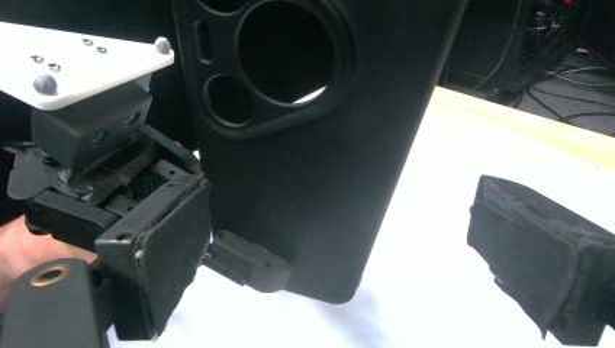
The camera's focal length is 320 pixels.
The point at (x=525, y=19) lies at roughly 124.5 cm from the camera.
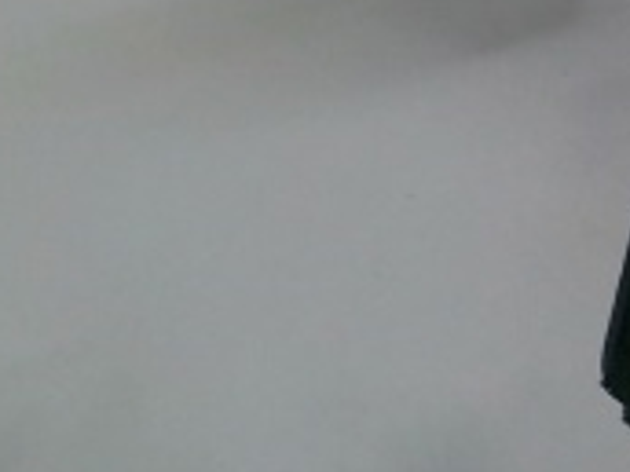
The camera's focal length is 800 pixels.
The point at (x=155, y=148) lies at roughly 26.4 cm from the camera.
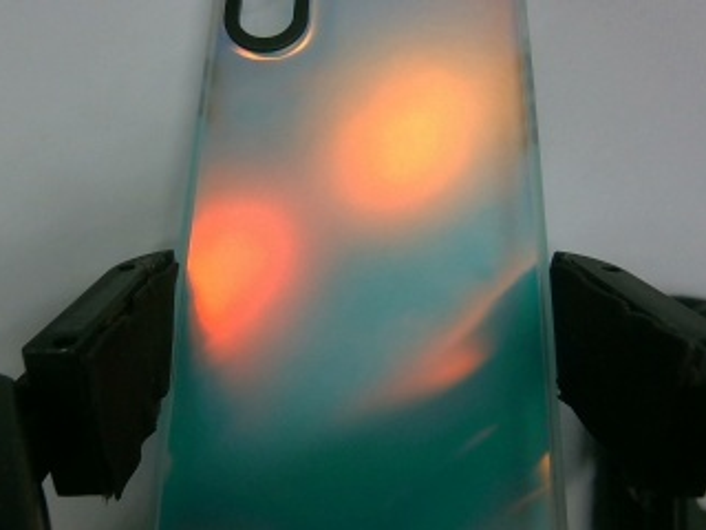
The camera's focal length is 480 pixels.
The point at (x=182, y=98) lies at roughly 9.6 cm from the camera.
